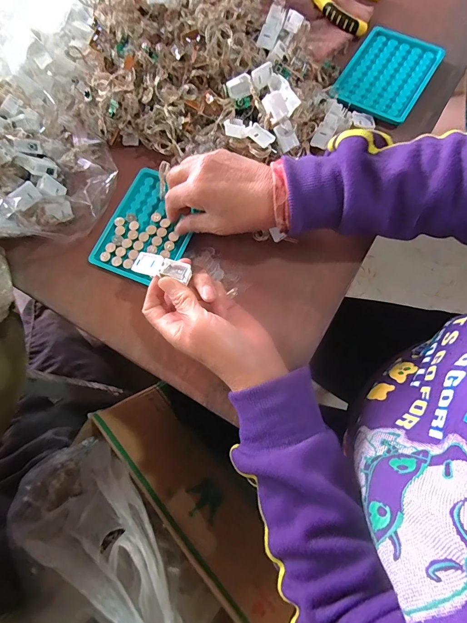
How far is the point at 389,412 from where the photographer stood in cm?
29.5

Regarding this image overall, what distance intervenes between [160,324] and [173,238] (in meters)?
0.108

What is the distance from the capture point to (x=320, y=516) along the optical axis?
0.240 meters

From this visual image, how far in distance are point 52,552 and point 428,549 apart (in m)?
0.526

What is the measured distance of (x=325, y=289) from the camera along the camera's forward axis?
34.0 cm

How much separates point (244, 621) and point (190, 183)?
1.797 ft

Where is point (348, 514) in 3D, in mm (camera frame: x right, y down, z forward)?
(82, 146, 241)

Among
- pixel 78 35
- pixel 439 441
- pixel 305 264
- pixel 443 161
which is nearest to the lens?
pixel 439 441

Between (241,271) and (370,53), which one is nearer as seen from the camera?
(241,271)

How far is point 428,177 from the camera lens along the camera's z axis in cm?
26.7

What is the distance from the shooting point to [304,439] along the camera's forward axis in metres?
0.259

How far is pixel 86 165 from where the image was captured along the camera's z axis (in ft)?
1.257

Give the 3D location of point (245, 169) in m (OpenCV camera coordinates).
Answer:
(0.011, -0.125, 0.295)

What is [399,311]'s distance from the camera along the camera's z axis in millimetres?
541

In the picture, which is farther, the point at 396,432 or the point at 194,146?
the point at 194,146

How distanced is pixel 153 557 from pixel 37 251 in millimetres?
366

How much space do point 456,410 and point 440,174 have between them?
0.178m

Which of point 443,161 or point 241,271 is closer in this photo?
point 443,161

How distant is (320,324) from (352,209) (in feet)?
0.369

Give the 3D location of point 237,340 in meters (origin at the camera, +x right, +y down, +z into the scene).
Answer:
(0.003, 0.023, 0.269)

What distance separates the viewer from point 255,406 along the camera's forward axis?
10.31 inches

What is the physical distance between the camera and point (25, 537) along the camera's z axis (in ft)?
1.748

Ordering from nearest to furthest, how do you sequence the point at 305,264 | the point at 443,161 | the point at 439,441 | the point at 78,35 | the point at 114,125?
1. the point at 439,441
2. the point at 443,161
3. the point at 305,264
4. the point at 114,125
5. the point at 78,35
